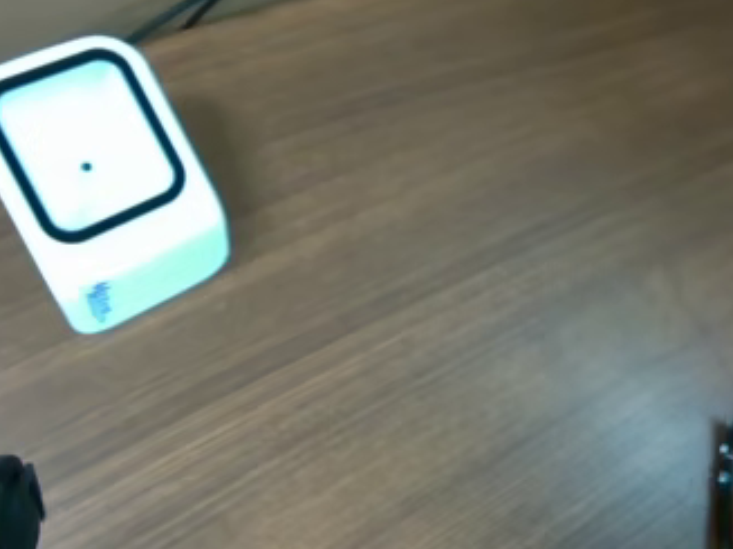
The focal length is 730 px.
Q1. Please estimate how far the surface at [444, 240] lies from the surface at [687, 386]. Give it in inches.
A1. 6.9 in

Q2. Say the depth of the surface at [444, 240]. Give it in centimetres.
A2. 45.5 cm

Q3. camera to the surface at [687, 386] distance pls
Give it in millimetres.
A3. 444 mm

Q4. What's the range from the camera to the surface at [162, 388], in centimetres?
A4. 39.3 cm

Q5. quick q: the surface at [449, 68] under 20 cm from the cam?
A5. No

